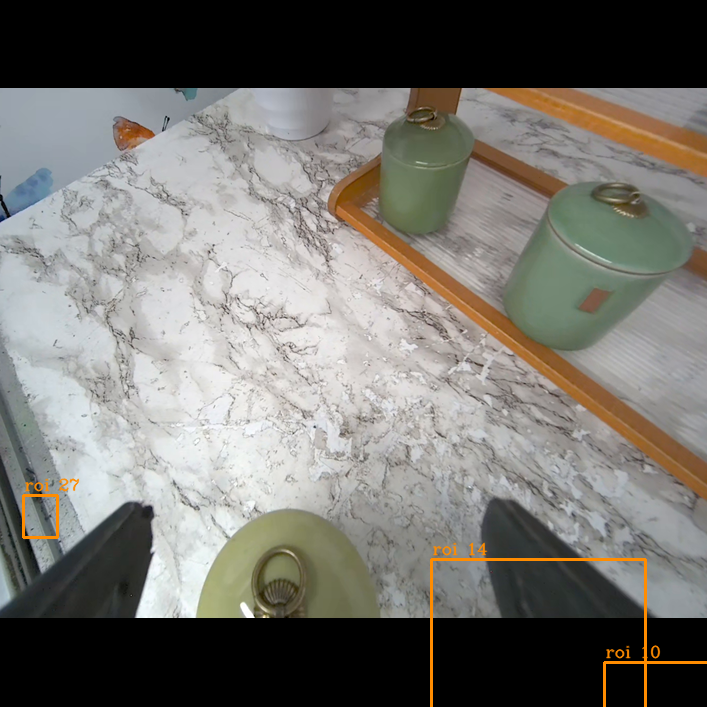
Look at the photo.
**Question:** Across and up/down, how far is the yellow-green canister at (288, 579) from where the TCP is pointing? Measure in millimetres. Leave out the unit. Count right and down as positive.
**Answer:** [-9, +68]

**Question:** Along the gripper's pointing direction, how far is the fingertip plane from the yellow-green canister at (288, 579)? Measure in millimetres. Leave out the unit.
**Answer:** 25

